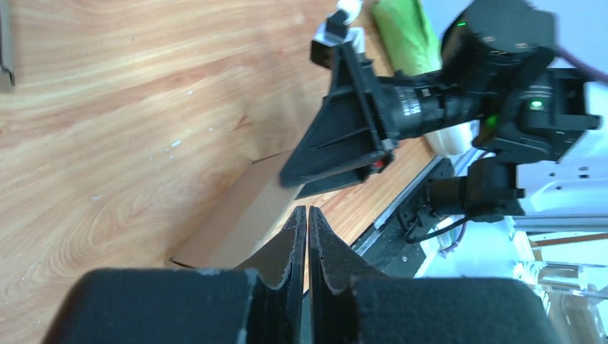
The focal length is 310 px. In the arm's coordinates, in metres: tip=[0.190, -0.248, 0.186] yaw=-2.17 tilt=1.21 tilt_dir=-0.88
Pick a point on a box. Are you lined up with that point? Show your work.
Box: at (241, 220)
Where the gripper would land if lowered straight down: (192, 226)
Error right in the image ≈ 0.015 m
Error up in the image ≈ 0.002 m
Image right, in the arm's axes = (cos(yaw), sin(yaw)) = (cos(-2.17), sin(-2.17)) = (-0.564, -0.826)
Image up, in the arm's axes = (-sin(yaw), cos(yaw)) = (0.826, -0.564)
Move = error right × image right + error up × image up = 0.015 × (-0.564, -0.826) + 0.002 × (0.826, -0.564) = (-0.007, -0.014) m
Goal = tip + move = (0.190, -0.248) + (-0.007, -0.014) = (0.183, -0.262) m
Length of the move = √((-0.007)² + (-0.014)²) = 0.016 m
Lined up (within 0.02 m)? 0.016 < 0.02, so yes
